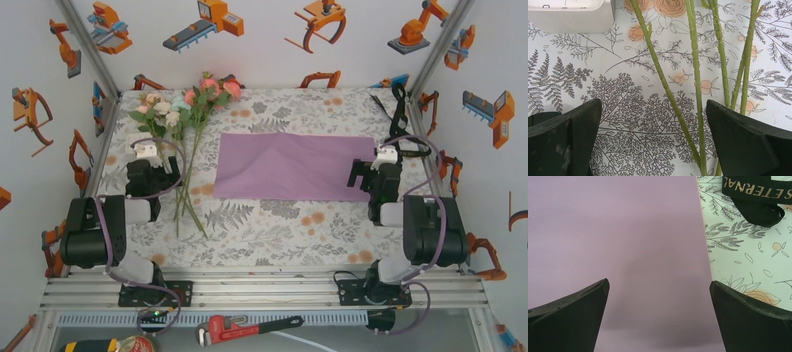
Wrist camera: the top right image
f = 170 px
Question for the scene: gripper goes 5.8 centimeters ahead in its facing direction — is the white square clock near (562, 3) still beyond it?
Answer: Yes
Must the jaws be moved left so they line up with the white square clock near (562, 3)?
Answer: Yes
